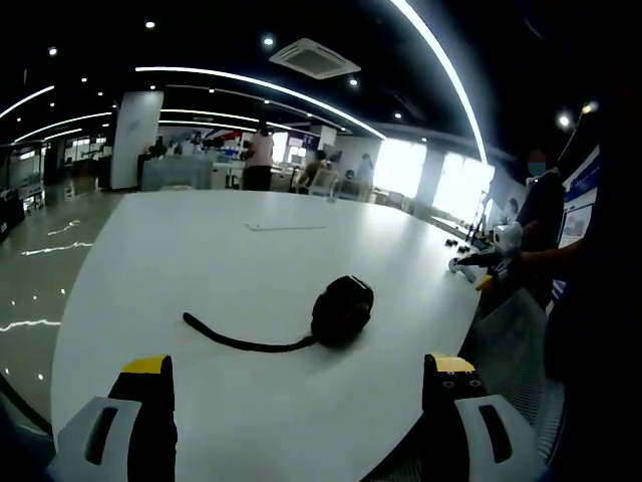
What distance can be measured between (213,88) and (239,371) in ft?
18.637

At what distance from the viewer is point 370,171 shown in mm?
4178

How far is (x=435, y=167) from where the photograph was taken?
4.176 metres

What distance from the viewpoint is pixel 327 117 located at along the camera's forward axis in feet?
17.675

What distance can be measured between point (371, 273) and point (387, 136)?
608.0 centimetres

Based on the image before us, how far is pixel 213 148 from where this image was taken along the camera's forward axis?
15.722ft

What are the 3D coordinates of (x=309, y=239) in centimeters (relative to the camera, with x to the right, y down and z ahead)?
(0.0, -4.4, 63.5)

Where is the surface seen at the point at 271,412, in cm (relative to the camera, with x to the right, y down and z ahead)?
(-3.8, 15.6, 16.7)

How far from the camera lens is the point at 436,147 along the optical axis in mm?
4058

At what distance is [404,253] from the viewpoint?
0.720 m

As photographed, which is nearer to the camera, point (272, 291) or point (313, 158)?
point (272, 291)

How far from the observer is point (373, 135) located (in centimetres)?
534.2

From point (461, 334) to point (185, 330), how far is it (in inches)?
19.23

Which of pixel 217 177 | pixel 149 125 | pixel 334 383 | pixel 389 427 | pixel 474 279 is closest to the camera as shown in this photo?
pixel 389 427

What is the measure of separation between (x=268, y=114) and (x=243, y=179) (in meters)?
3.931

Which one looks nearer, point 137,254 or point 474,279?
point 137,254

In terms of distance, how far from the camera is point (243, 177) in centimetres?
305.4

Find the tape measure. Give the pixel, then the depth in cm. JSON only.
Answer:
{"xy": [341, 310], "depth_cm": 25.3}
